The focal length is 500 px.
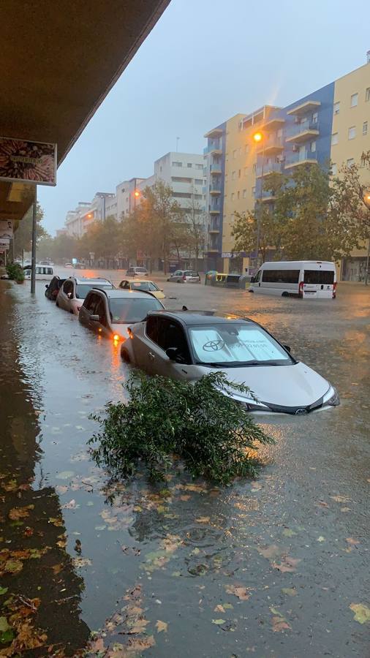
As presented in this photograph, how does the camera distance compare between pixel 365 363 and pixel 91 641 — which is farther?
pixel 365 363

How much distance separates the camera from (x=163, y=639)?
2463 mm

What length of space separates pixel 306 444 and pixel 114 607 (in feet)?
10.2

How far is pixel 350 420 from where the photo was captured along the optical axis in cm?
633

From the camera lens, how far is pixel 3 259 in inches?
2990

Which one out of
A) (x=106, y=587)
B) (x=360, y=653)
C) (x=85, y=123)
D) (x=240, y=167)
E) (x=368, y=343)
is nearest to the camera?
(x=360, y=653)

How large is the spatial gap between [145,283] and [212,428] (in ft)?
58.8

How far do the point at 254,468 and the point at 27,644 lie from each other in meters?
2.54

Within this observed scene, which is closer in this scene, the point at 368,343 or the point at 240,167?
the point at 368,343

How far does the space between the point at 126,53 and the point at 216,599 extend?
19.9 feet

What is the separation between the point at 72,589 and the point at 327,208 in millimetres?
46483

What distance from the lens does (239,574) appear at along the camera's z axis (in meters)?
3.01

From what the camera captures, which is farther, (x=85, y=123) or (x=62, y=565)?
(x=85, y=123)

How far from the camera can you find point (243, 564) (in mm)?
3109

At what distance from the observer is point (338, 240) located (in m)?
41.8

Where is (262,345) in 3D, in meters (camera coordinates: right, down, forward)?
(1.08, 0.23, 6.91)

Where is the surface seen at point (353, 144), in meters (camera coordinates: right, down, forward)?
(16.78, -18.39, 49.81)

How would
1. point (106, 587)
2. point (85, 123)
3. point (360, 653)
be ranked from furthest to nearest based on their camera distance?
point (85, 123), point (106, 587), point (360, 653)

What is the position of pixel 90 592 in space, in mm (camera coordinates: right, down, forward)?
(-532, 1481, 2811)

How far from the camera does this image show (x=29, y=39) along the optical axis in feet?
19.1

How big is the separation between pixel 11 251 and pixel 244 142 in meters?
36.4

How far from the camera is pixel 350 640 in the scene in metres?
2.49

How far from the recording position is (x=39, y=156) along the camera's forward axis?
1012 centimetres
